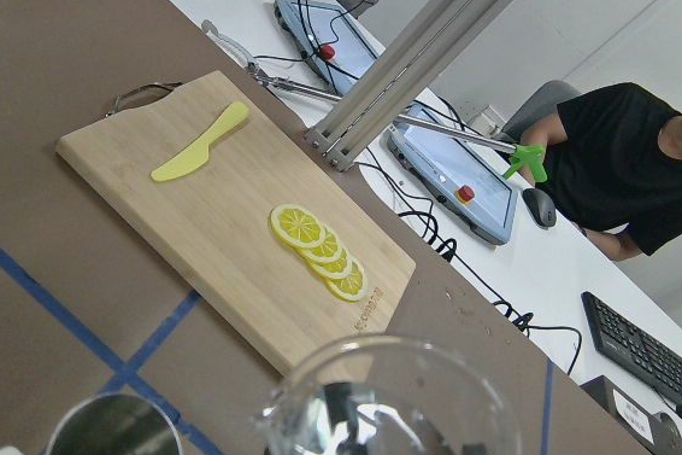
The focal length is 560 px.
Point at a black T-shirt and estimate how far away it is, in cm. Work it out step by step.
Location: (612, 176)
Opposite edges: (604, 230), (661, 101)
Size in the image = sqrt((661 - 604)^2 + (230 - 101)^2) = 141 px
Actual size ≈ 40.3 cm
Distance = focal length * actual size / size in the image = 560 * 40.3 / 141 = 160.1 cm
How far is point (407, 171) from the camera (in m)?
1.025
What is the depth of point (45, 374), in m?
0.360
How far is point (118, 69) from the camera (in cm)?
58.2
